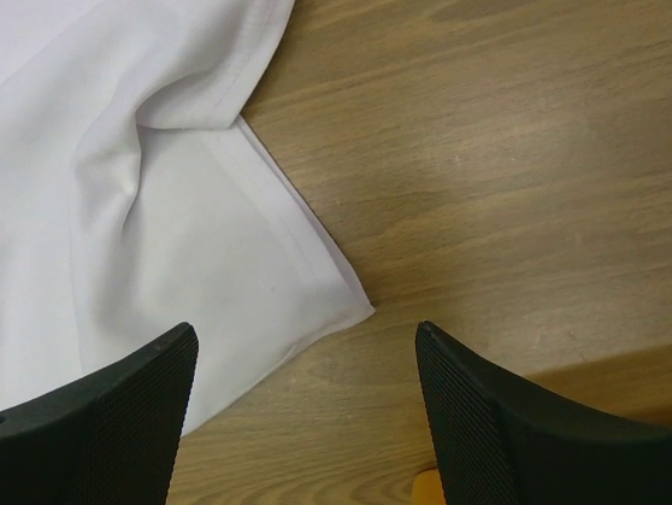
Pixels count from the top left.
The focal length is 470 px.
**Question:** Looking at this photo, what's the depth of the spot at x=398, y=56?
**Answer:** 206mm

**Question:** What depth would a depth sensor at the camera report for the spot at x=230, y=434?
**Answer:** 242mm

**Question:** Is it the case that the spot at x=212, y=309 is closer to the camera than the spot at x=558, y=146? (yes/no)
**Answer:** No

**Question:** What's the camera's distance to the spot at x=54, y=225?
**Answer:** 242mm

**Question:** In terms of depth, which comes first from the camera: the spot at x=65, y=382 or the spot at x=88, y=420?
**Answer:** The spot at x=88, y=420

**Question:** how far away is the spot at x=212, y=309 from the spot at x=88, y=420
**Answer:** 155mm

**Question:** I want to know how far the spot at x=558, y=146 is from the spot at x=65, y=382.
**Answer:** 274mm

